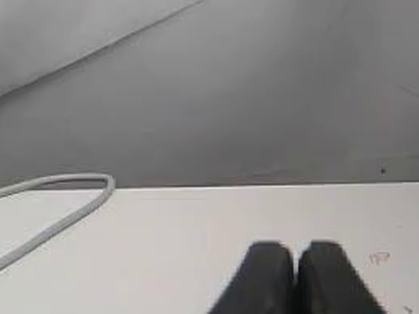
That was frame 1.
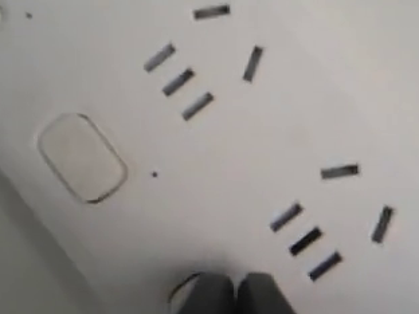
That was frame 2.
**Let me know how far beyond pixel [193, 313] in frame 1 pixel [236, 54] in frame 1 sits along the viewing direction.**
15.3 inches

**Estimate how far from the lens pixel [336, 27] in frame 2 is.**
6.1 inches

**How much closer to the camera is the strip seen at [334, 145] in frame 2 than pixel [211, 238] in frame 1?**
19.7 inches

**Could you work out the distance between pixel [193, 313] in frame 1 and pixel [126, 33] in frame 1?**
18.1 inches

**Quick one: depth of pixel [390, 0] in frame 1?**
35.1 inches

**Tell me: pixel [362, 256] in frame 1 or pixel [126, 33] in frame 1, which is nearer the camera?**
Pixel [362, 256] in frame 1

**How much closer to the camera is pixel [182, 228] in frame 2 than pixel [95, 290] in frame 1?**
17.4 inches

